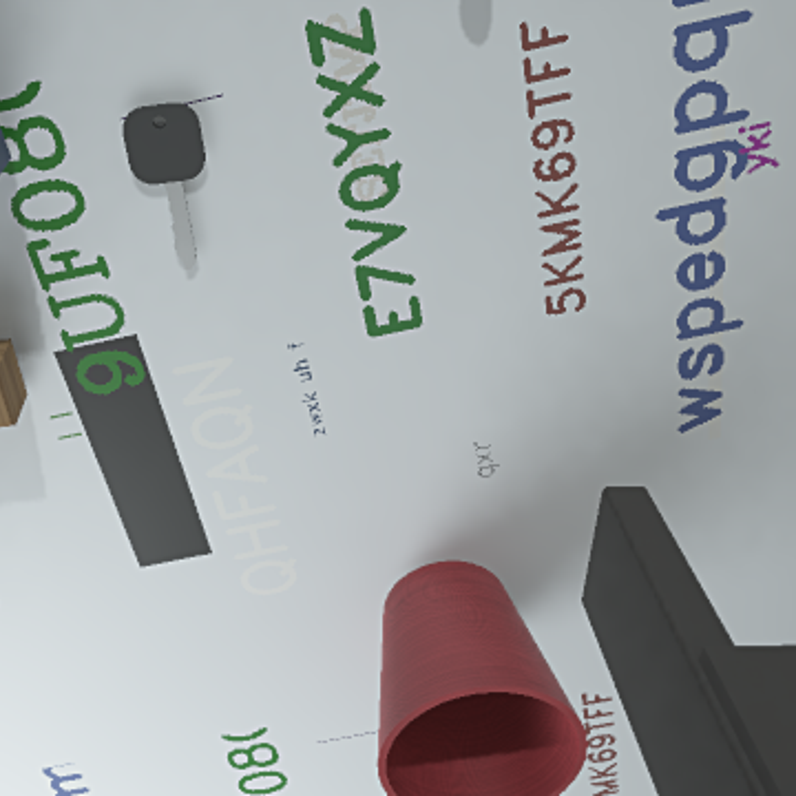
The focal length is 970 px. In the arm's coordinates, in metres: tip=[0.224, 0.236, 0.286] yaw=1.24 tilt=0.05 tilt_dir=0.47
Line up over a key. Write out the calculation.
Key: pixel (166, 160)
Where the gripper would land: (267, 162)
Error right in the image ≈ -0.032 m
Error up in the image ≈ 0.002 m
Image right, in the arm's axes = (cos(yaw), sin(yaw)) = (cos(1.24), sin(1.24)) = (0.325, 0.946)
Image up, in the arm's axes = (-sin(yaw), cos(yaw)) = (-0.946, 0.325)
Move = error right × image right + error up × image up = -0.032 × (0.325, 0.946) + 0.002 × (-0.946, 0.325) = (-0.012, -0.030) m
Target = tip + move = (0.224, 0.236) + (-0.012, -0.030) = (0.212, 0.206) m
Length of the move = √((-0.012)² + (-0.030)²) = 0.032 m
Lined up before moving (within 0.02 m)? 0.032 ≥ 0.02, so no
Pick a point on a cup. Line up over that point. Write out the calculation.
Cup: pixel (461, 653)
Where the gripper would land: (267, 162)
Error right in the image ≈ 0.068 m
Error up in the image ≈ -0.164 m
Image right, in the arm's axes = (cos(yaw), sin(yaw)) = (cos(1.24), sin(1.24)) = (0.325, 0.946)
Image up, in the arm's axes = (-sin(yaw), cos(yaw)) = (-0.946, 0.325)
Move = error right × image right + error up × image up = 0.068 × (0.325, 0.946) + (-0.164) × (-0.946, 0.325) = (0.177, 0.011) m
Target = tip + move = (0.224, 0.236) + (0.177, 0.011) = (0.401, 0.247) m
Length of the move = √(0.177² + 0.011²) = 0.177 m
Lined up before moving (within 0.02 m)? 0.177 ≥ 0.02, so no
